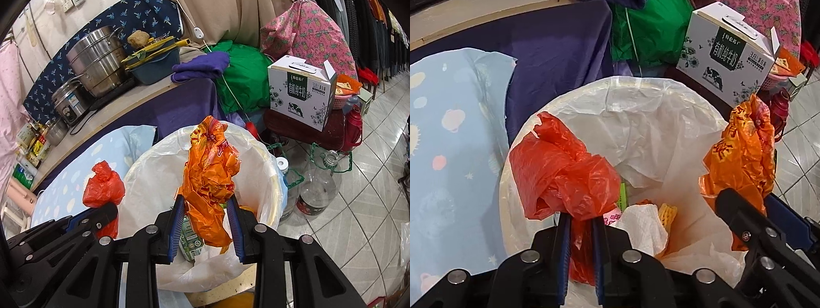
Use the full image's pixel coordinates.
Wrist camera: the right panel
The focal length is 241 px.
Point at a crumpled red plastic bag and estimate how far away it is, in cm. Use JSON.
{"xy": [560, 178], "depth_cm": 10.2}
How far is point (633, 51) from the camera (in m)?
0.677
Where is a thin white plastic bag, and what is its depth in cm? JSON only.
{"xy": [650, 127], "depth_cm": 29.9}
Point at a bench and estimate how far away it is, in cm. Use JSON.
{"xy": [462, 10], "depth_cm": 41.3}
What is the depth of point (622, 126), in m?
0.300
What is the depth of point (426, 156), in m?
0.246
